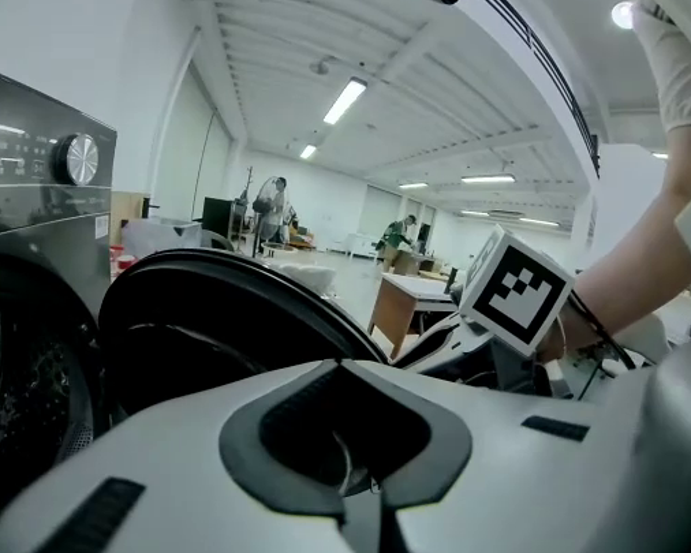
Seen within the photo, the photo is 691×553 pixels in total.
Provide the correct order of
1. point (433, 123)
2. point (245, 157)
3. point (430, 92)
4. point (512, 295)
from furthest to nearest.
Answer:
point (245, 157)
point (433, 123)
point (430, 92)
point (512, 295)

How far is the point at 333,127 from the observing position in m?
3.497

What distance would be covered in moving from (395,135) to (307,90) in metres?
1.820

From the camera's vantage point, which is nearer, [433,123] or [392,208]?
[433,123]

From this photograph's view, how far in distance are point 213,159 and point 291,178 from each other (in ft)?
6.469

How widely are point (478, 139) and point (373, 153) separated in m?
2.477

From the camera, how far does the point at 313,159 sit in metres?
4.739

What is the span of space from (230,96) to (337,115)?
2004 millimetres

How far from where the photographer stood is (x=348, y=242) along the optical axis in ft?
17.380

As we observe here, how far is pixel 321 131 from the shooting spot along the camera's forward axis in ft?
12.476

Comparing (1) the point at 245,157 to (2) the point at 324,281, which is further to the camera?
(1) the point at 245,157

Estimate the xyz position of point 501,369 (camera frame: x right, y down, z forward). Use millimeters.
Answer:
(123, 75, 136)

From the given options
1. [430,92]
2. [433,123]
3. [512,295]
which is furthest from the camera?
[433,123]

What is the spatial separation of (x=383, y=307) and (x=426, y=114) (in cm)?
293.7

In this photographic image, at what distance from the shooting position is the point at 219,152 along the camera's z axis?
3.484 meters

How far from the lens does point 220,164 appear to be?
12.570 ft

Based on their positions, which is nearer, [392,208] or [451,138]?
[451,138]

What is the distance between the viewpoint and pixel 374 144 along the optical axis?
3934 mm

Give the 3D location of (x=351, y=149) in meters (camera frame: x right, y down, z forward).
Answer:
(0.177, -3.075, 4.443)

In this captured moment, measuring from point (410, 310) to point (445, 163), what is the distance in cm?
419.9

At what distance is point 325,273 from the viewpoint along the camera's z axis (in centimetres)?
298.9

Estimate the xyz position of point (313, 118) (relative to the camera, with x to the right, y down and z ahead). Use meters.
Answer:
(-0.584, -3.012, 3.232)

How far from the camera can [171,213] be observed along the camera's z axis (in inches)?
85.46
